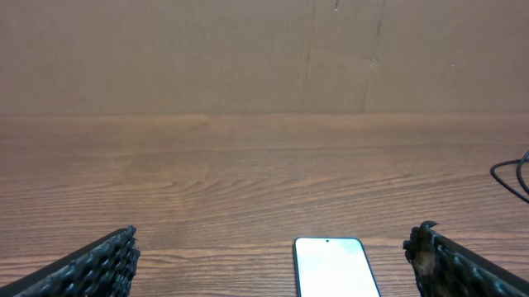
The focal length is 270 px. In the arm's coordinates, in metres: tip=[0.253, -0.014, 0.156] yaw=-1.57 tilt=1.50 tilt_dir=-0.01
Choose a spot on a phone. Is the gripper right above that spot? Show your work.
Phone: pixel (332, 266)
Where the gripper would land: below the picture
Offset right in the picture ≈ 0.077 m
Offset up in the picture ≈ 0.111 m
Picture right, in the arm's axes = (cos(yaw), sin(yaw)) = (cos(-1.57), sin(-1.57)) = (0.001, -1.000)
Picture up, in the arm's axes = (-sin(yaw), cos(yaw)) = (1.000, 0.001)
Move = offset right × picture right + offset up × picture up = 0.077 × (0.001, -1.000) + 0.111 × (1.000, 0.001) = (0.111, -0.077) m
Goal = tip + move = (0.253, -0.014) + (0.111, -0.077) = (0.364, -0.091) m
Distance to move = √(0.111² + (-0.077)²) = 0.135 m
Lined up (within 0.02 m)? 0.135 ≥ 0.02, so no
